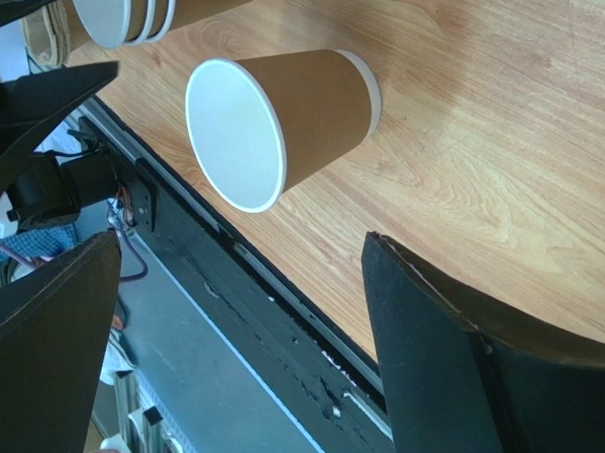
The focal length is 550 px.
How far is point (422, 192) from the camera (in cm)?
32.8
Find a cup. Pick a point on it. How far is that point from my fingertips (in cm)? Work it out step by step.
Where the fingertips would meet: at (239, 242), depth ≈ 14.9 cm
Cup: at (280, 110), depth ≈ 27.1 cm
Ahead = object depth - fingertip depth = 27.1 - 14.9 = 12.2 cm
Right of the fingertips ≈ 2.0 cm
Down from the fingertips ≈ -5.1 cm
Straight-line distance = sqrt(ahead^2 + right^2 + down^2) = sqrt(12.2^2 + 2.0^2 + (-5.1)^2) = 13.4 cm
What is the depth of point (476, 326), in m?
0.082
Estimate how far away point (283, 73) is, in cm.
28.7
